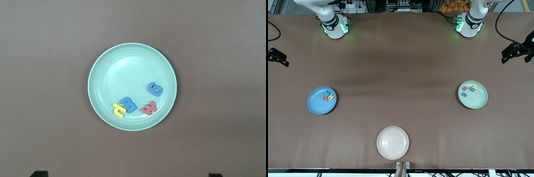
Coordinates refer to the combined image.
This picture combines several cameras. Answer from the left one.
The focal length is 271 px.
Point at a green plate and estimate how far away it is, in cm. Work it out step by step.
Location: (123, 68)
Edge pixels: (88, 76), (176, 97)
Span in pixels = sqrt((176 - 88)^2 + (97 - 76)^2) = 90 px
Actual span ≈ 20.0 cm
Depth = focal length * actual span / span in pixels = 271 * 20.0 / 90 = 60.2 cm
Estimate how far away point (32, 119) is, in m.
0.64
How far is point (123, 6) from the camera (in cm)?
60.6
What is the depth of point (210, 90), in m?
0.63
